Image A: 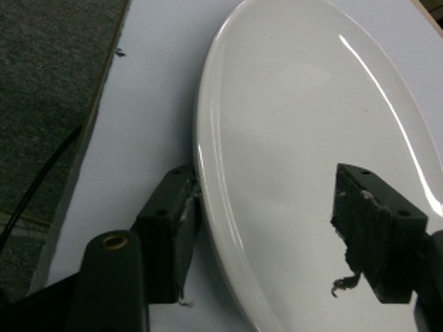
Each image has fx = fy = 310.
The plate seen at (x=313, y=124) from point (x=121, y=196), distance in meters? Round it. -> 0.11
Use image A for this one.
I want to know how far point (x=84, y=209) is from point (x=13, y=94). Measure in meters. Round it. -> 0.66
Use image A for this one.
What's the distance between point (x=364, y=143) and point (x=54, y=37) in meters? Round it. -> 0.72
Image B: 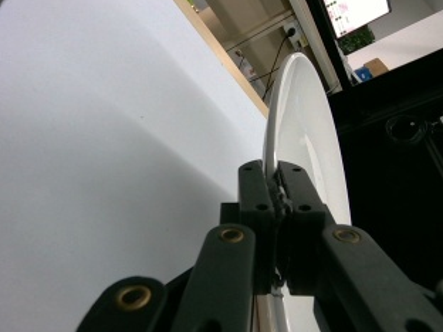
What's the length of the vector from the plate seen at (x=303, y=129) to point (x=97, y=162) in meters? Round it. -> 0.15
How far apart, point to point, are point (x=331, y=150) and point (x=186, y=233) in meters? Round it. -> 0.13
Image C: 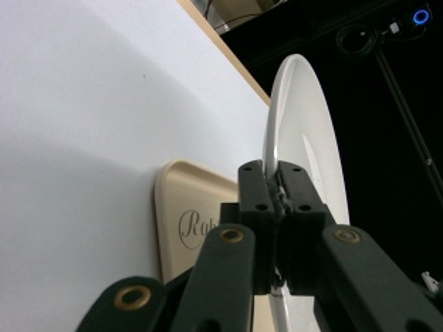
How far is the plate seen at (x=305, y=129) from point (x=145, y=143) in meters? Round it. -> 0.12
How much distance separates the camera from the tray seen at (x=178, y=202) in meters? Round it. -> 0.25
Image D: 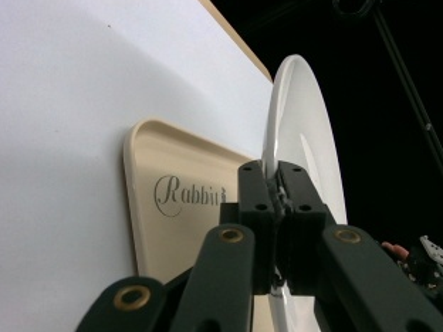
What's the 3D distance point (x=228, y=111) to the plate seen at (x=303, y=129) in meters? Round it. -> 0.17
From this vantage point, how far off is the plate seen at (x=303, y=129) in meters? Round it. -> 0.23
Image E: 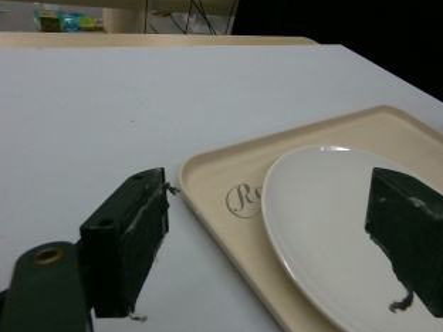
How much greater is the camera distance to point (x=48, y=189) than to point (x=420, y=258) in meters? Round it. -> 0.14
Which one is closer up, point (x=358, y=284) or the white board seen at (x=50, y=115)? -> point (x=358, y=284)
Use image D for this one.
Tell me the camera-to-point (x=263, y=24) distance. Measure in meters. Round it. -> 1.26
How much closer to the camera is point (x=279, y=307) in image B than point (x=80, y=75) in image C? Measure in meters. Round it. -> 0.11
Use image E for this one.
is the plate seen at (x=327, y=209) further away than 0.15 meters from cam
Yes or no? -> yes
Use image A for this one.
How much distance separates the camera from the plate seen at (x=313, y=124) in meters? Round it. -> 0.16
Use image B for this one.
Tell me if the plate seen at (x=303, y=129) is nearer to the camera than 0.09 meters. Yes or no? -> no
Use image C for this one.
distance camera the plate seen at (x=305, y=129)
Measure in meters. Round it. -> 0.23
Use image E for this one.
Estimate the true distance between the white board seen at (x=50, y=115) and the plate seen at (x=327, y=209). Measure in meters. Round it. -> 0.25
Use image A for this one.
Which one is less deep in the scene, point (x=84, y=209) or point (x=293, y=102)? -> point (x=84, y=209)
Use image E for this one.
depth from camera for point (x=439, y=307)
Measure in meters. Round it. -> 0.07
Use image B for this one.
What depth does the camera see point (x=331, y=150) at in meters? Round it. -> 0.25
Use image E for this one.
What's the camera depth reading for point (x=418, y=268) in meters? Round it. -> 0.07
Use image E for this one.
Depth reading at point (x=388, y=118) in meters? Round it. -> 0.43
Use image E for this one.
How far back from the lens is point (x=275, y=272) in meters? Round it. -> 0.20
